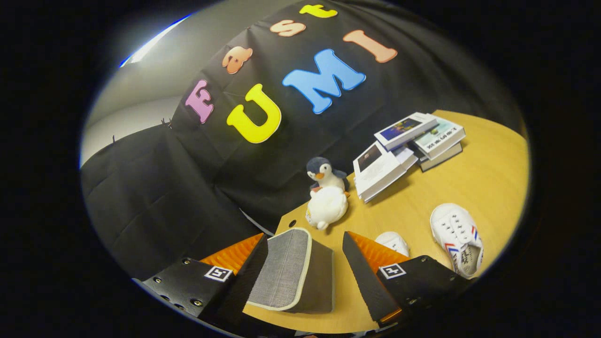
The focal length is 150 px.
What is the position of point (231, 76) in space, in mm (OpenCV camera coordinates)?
(-483, -739, 723)

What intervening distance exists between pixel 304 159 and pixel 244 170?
424 millimetres

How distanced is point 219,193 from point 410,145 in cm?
122.7

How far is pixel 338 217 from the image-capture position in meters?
0.513

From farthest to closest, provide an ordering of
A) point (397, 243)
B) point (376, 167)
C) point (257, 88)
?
point (257, 88) → point (376, 167) → point (397, 243)

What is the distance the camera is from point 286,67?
64.7cm

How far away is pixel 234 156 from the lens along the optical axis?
3.153ft

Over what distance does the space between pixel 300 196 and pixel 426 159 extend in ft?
2.584

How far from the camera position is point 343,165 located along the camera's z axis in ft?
2.833

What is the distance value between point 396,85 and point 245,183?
3.876ft

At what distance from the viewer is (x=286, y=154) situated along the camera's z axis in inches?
35.22

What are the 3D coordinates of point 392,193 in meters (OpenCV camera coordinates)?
(0.285, 0.070, 0.440)

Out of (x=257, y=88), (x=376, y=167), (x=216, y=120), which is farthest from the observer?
(x=216, y=120)

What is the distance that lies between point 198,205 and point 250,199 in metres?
0.399

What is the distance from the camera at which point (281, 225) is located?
0.878 m

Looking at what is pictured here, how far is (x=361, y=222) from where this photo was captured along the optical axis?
1.495 ft

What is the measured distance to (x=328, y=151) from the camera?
0.841 m

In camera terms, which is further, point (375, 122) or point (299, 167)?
point (299, 167)

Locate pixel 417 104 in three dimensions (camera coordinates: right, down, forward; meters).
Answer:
(0.608, -0.438, 0.581)

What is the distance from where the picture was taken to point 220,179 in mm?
1058

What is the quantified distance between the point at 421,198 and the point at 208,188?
48.86 inches

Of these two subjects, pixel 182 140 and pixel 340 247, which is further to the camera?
pixel 182 140

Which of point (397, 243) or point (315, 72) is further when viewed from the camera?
point (315, 72)
